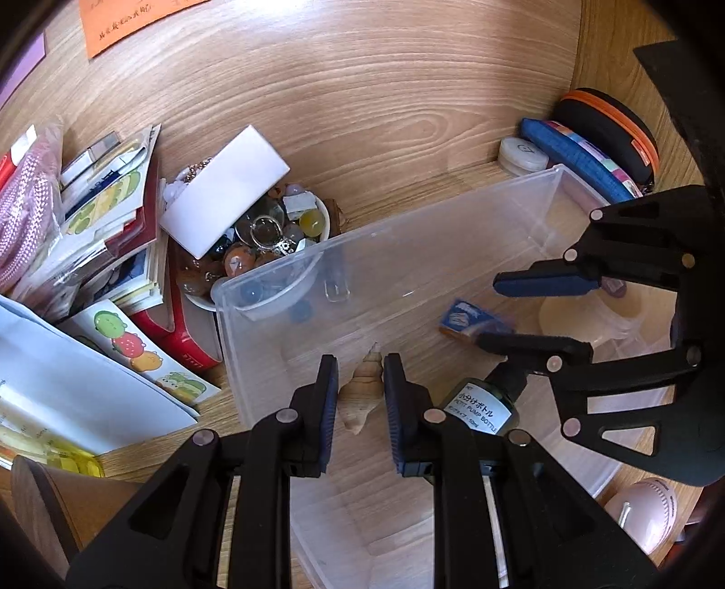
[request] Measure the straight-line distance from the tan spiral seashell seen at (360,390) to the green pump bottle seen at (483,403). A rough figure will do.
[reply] around 56 mm
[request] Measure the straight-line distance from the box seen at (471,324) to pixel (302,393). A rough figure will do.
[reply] around 118 mm
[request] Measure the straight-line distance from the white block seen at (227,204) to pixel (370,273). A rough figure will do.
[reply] around 91 mm
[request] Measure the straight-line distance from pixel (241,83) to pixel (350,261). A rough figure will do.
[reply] around 144 mm
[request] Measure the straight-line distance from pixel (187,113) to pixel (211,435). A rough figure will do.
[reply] around 187 mm
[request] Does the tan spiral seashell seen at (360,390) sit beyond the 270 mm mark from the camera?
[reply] nope
